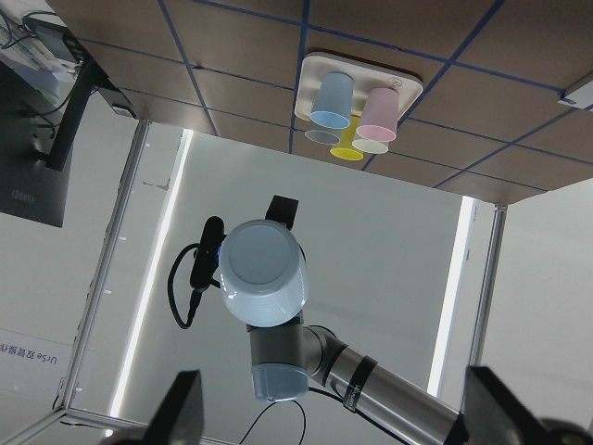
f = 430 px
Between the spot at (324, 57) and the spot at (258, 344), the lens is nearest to the spot at (258, 344).
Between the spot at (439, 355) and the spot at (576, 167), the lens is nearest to the spot at (576, 167).
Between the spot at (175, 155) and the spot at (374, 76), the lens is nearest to the spot at (374, 76).
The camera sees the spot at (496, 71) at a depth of 68.1 centimetres.
